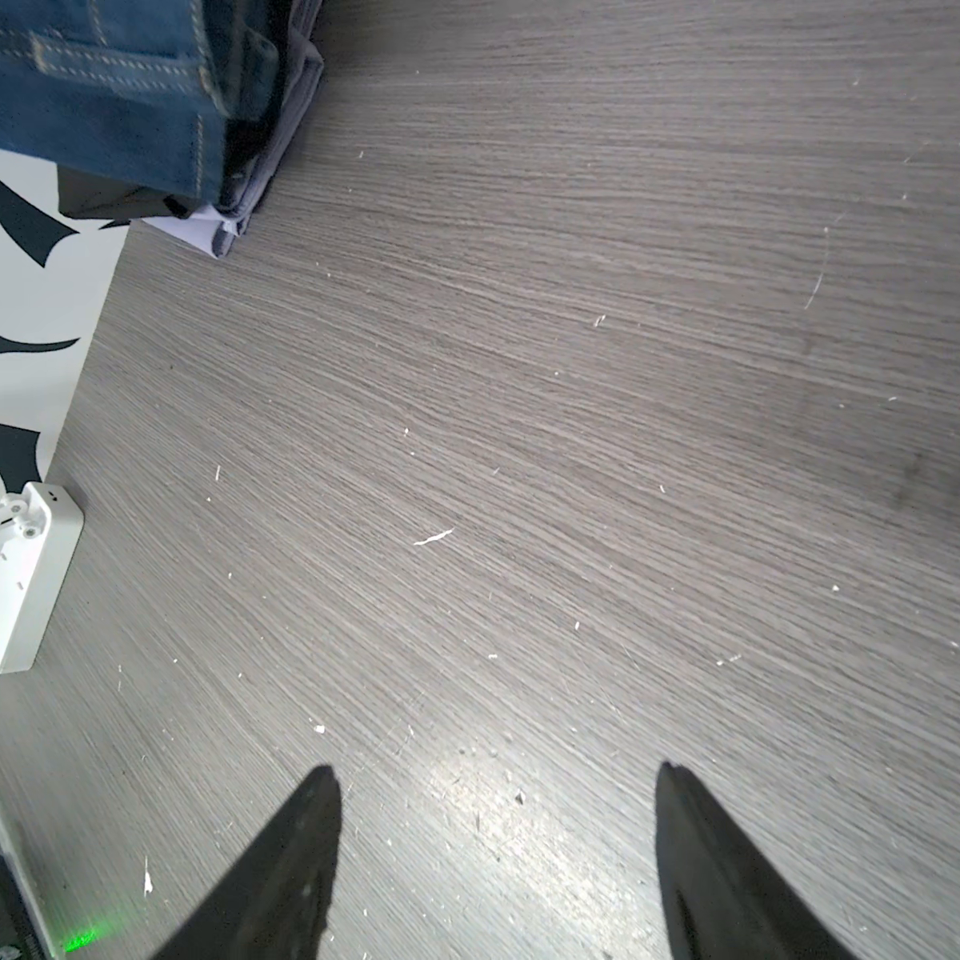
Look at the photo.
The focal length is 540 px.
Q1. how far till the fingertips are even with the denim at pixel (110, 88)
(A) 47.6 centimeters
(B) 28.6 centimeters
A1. (B) 28.6 centimeters

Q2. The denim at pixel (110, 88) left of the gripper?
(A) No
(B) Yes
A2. (B) Yes

